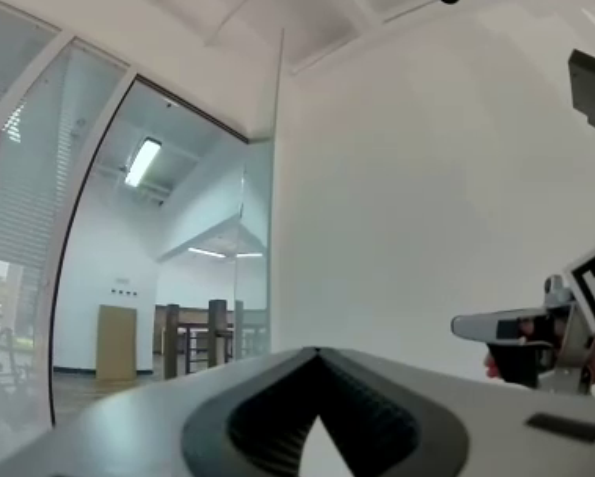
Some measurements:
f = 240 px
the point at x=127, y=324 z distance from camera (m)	3.69
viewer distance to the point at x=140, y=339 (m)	3.73
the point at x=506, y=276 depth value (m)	0.74
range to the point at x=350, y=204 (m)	1.35
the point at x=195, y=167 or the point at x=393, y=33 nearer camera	point at x=393, y=33
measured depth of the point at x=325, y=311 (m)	1.27
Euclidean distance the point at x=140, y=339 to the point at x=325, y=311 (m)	4.11
